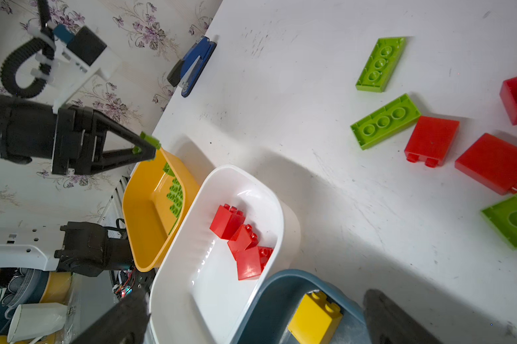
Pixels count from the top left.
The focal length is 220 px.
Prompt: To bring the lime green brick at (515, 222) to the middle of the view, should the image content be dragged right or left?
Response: Left.

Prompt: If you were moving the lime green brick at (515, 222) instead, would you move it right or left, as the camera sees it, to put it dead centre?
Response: Left.

